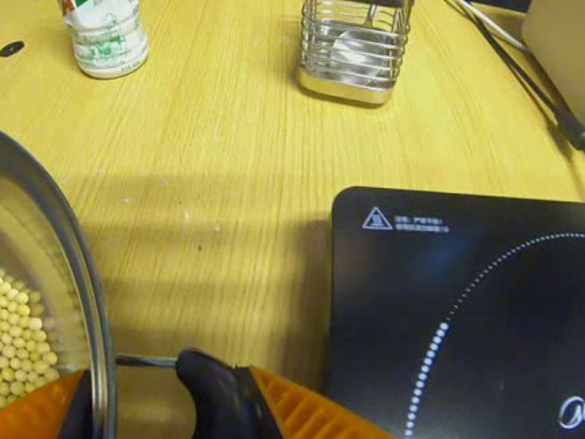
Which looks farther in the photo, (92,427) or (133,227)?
(133,227)

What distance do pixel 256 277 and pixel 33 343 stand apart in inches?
5.01

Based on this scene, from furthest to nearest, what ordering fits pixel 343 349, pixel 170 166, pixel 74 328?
pixel 170 166 > pixel 343 349 > pixel 74 328

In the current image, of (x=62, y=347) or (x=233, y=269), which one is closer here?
(x=62, y=347)

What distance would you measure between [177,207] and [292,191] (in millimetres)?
75

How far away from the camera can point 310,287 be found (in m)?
0.24

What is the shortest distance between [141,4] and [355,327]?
1.458ft

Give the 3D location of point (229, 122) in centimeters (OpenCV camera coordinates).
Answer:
(-4.6, -8.2, 31.4)

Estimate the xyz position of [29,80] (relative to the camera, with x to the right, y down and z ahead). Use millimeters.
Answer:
(-240, -149, 333)

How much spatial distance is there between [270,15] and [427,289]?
357 millimetres

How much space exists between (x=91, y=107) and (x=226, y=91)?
0.372ft

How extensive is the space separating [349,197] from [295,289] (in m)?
0.07

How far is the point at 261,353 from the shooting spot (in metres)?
0.22

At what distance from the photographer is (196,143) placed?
29.9 cm

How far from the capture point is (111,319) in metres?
0.22

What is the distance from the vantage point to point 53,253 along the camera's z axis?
0.14m

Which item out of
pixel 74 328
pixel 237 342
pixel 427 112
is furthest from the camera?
pixel 427 112

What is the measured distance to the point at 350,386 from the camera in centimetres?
16.3

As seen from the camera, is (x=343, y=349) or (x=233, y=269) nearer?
(x=343, y=349)

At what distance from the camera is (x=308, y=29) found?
0.29 metres

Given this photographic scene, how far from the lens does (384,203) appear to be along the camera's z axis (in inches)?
8.56

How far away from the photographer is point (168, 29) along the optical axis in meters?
0.39

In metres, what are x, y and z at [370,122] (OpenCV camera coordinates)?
(0.063, -0.082, 0.325)
